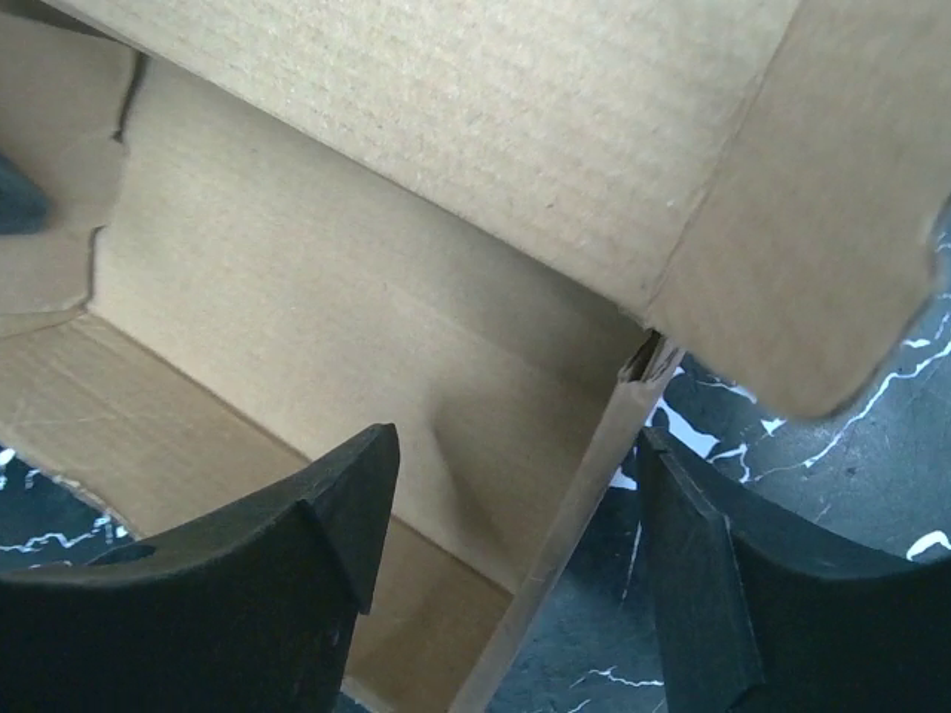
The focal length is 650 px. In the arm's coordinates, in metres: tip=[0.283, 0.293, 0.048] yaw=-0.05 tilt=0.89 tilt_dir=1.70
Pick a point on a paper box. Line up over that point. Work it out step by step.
Paper box: at (700, 156)
Where the gripper would land: (535, 428)
Offset right in the image ≈ 0.041 m
Offset up in the image ≈ 0.046 m
Image right, in the arm's axes = (cos(yaw), sin(yaw)) = (cos(-0.05), sin(-0.05)) = (0.999, -0.050)
Image up, in the arm's axes = (-sin(yaw), cos(yaw)) = (0.050, 0.999)
Move = offset right × image right + offset up × image up = 0.041 × (0.999, -0.050) + 0.046 × (0.050, 0.999) = (0.043, 0.044) m
Target = tip + move = (0.283, 0.293) + (0.043, 0.044) = (0.326, 0.337) m
Distance to move = √(0.043² + 0.044²) = 0.062 m
Lined up to begin with (within 0.02 m)? 0.062 ≥ 0.02, so no
